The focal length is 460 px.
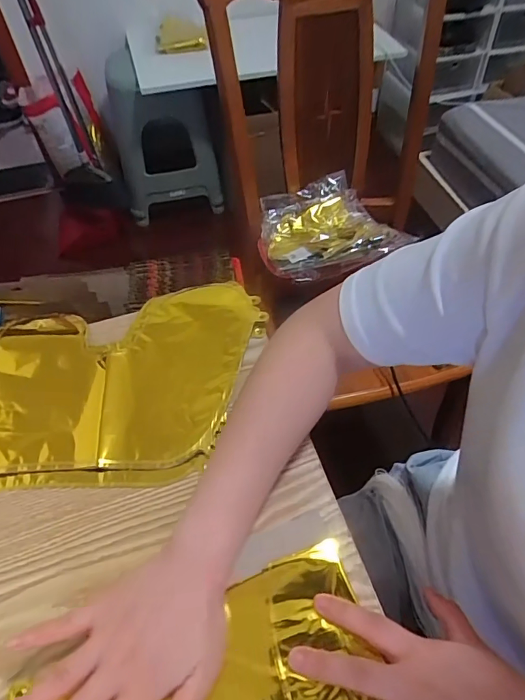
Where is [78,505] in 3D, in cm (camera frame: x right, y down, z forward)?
(-15.2, 12.9, 38.3)

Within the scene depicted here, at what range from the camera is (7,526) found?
37.6cm

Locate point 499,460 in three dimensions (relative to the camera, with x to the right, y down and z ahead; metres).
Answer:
(0.165, 0.077, 0.323)

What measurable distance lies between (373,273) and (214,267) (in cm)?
61.2

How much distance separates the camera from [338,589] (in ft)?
1.105

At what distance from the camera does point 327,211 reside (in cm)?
104.4

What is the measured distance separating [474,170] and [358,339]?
1.843 metres

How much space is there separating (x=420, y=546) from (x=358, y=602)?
0.584 feet

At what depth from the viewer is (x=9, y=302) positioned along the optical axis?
0.679m

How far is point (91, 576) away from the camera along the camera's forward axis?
0.348 m

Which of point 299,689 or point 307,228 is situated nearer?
point 299,689

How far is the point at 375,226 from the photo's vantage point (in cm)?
100.2

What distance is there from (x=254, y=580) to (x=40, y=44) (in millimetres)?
1619

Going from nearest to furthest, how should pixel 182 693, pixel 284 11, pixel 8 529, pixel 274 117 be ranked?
1. pixel 182 693
2. pixel 8 529
3. pixel 284 11
4. pixel 274 117

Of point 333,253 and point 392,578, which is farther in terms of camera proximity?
point 333,253

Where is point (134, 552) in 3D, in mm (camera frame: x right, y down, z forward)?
(-99, 157, 358)

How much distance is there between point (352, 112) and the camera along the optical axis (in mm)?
1110

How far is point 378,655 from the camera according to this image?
1.015ft

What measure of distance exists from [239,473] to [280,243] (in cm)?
73.2

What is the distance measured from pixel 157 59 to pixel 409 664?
1.877 m

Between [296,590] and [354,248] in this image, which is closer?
[296,590]

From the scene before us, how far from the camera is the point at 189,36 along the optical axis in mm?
1888

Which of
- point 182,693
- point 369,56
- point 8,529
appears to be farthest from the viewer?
point 369,56
